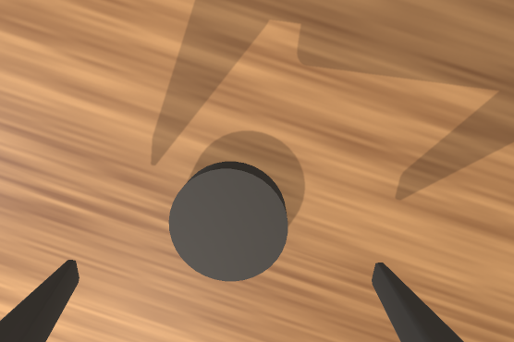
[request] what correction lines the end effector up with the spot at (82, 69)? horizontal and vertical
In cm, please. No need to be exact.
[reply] 6 left / 6 up
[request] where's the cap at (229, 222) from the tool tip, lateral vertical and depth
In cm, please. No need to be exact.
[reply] 0 right / 1 up / 2 forward
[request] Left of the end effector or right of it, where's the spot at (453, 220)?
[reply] right
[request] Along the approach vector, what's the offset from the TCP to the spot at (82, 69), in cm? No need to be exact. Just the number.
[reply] 6
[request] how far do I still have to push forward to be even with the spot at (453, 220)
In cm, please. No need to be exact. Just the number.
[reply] 3
